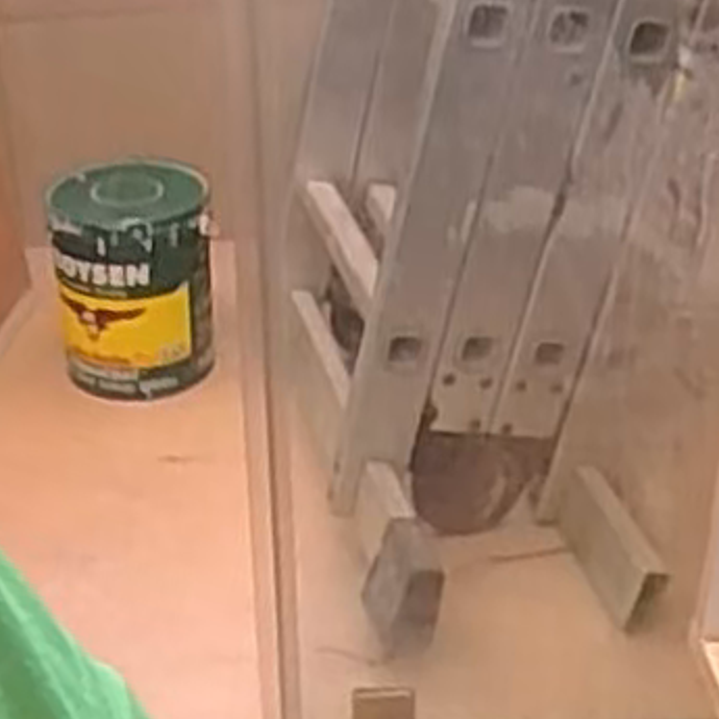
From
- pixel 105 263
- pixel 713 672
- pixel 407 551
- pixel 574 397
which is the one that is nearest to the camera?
pixel 713 672

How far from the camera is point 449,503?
4.501 ft

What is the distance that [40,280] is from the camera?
1836 mm

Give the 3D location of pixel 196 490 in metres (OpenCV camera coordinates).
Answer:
(-0.167, 0.135, 1.477)

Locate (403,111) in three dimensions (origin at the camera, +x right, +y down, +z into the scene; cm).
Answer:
(4.0, -24.0, 143.5)

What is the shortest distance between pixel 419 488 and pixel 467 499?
0.05m

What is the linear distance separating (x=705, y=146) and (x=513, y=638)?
0.49m

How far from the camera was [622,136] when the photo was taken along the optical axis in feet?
2.90

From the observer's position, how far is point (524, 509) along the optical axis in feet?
4.52

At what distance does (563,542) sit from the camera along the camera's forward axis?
1356mm

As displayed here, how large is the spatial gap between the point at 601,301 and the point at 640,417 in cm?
12.6

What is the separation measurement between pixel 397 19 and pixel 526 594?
55.2 cm

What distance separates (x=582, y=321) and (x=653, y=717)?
0.34 metres

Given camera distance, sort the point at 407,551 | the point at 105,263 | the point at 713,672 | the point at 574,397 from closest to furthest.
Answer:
1. the point at 713,672
2. the point at 407,551
3. the point at 574,397
4. the point at 105,263

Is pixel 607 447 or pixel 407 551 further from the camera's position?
pixel 607 447

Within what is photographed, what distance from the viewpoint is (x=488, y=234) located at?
1.21m

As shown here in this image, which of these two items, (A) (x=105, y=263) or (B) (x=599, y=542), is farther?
(A) (x=105, y=263)

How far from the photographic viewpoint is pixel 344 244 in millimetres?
1415

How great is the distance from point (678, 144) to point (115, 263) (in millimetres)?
767

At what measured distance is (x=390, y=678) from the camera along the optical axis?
1.14 meters

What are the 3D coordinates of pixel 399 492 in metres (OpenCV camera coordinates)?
(0.034, 0.118, 1.285)

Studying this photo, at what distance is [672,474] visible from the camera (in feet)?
4.34
